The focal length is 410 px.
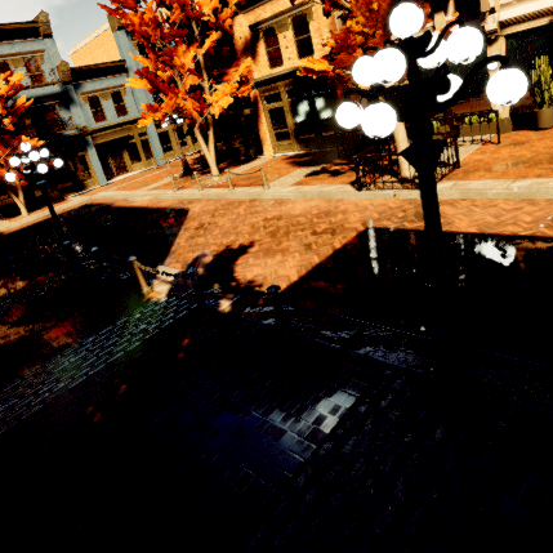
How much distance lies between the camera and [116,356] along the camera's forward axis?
21.9ft

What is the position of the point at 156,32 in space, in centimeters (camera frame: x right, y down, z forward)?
(-462, -939, 1455)

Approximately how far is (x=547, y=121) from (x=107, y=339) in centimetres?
1397

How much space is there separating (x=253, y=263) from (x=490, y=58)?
6.82 m

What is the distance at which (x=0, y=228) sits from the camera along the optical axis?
69.5ft

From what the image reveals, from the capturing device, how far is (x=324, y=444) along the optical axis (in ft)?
14.3

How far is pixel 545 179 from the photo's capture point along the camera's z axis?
9.38 metres

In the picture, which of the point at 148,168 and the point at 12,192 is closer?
the point at 12,192

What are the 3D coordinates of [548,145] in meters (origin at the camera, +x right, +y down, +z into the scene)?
(7.46, -3.69, 11.75)

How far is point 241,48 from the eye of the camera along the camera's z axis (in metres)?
19.2

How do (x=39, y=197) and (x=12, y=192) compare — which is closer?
(x=12, y=192)

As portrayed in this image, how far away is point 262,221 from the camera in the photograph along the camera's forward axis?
39.1ft

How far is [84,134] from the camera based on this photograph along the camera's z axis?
26225 millimetres

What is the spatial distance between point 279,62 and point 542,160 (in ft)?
41.4

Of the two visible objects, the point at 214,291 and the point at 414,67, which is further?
the point at 214,291

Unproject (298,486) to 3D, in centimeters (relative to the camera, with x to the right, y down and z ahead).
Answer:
(17, 186, 401)

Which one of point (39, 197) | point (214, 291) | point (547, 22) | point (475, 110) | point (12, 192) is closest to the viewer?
point (214, 291)

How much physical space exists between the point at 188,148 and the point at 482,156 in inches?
1011

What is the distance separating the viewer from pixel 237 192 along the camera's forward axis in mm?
15371

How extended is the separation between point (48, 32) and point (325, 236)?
25.4m

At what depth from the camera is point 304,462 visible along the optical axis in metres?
4.23

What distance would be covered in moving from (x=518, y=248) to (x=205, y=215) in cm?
947

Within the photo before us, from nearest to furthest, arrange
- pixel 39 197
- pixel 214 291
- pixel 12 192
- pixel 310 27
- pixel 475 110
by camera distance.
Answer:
pixel 214 291
pixel 475 110
pixel 310 27
pixel 12 192
pixel 39 197
